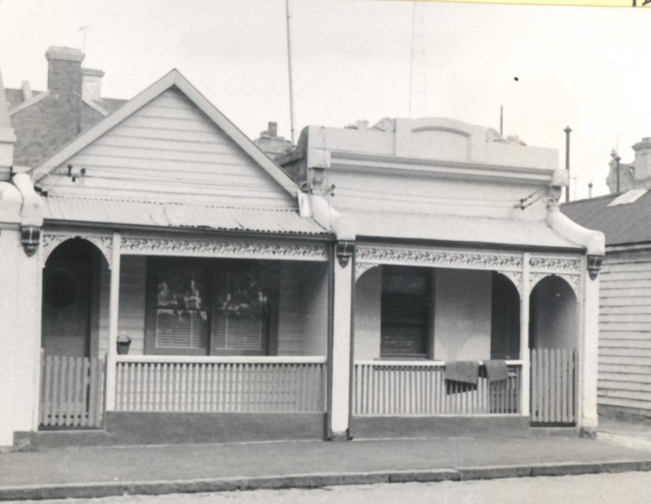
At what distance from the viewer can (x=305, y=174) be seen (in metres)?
17.2

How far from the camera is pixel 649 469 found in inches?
555

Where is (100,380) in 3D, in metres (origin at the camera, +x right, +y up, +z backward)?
(-3.11, -1.77, -14.29)

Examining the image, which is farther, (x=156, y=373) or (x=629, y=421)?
(x=629, y=421)

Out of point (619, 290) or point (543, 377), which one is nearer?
point (543, 377)

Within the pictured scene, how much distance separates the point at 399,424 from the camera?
15898 millimetres

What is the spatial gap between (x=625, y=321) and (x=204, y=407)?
9453 millimetres

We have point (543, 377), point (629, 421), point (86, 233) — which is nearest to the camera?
point (86, 233)

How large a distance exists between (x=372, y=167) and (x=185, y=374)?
16.0ft

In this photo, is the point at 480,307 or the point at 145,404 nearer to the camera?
the point at 145,404

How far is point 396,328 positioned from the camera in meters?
17.7

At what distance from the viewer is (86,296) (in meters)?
15.6

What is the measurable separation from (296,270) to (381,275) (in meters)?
1.54

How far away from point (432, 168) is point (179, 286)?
15.8 feet

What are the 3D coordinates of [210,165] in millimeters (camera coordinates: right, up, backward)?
(-1804, 1363, -16219)

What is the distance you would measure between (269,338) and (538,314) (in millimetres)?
5044

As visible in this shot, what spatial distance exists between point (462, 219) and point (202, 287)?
15.3ft

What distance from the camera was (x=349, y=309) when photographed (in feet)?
51.1

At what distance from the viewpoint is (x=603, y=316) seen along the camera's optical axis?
21.0 metres

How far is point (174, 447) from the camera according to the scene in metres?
14.3

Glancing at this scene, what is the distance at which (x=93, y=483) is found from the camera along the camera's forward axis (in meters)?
10.9

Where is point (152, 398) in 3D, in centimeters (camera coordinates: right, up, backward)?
(-247, -209, -1474)

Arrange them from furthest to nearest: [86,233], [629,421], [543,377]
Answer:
[629,421], [543,377], [86,233]
